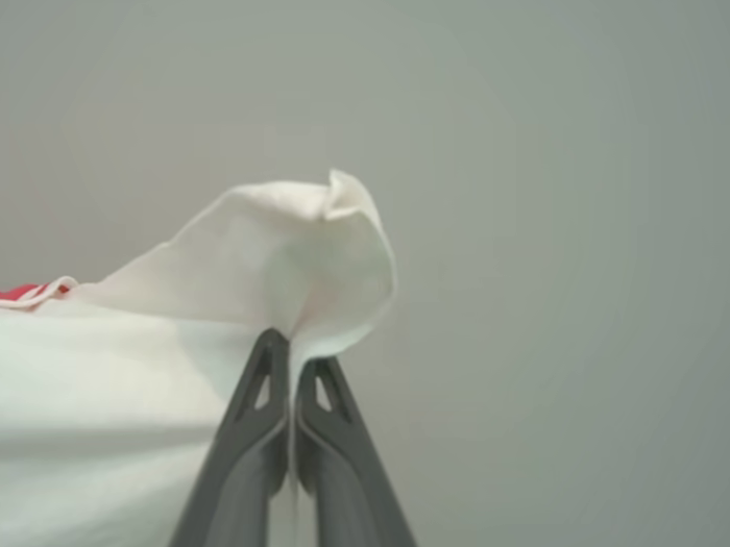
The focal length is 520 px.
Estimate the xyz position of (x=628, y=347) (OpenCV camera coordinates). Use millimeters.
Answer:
(179, 52, 384)

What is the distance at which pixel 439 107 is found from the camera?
32.6 cm

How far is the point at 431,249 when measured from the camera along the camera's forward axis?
35.3cm

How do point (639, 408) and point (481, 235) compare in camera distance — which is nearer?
point (481, 235)

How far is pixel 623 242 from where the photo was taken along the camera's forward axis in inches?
14.22

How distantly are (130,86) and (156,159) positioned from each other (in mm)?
45

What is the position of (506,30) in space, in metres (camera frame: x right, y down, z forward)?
(0.079, -0.140, 0.317)

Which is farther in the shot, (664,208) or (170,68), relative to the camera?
(664,208)

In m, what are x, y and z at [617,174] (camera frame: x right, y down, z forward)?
(0.154, -0.061, 0.348)

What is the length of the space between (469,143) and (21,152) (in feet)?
0.929

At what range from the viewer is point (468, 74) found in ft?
1.055

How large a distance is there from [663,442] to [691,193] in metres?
0.186

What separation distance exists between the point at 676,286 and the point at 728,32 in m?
0.154

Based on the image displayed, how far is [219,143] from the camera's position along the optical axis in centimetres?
31.6

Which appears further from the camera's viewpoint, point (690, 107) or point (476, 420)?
point (476, 420)

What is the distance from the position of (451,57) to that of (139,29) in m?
0.184

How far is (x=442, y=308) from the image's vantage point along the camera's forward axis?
365 millimetres

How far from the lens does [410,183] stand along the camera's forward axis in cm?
33.9

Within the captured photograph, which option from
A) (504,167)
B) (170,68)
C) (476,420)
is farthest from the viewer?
(476,420)

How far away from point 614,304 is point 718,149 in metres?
0.111

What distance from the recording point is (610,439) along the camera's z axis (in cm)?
40.7

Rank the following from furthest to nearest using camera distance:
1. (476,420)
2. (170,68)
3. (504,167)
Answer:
(476,420), (504,167), (170,68)

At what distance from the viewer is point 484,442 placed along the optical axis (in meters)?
0.398
